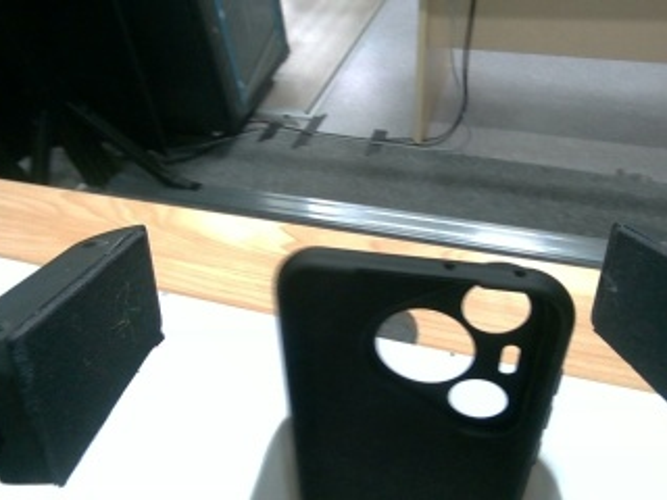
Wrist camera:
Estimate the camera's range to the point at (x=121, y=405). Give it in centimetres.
27.2 centimetres

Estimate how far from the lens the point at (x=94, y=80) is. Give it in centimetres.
128.4 centimetres

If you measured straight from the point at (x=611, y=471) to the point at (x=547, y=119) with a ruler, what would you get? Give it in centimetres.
153.0 centimetres

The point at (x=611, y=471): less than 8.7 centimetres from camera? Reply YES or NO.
NO

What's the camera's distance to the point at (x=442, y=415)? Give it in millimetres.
145 millimetres

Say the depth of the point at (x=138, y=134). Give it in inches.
55.4 inches

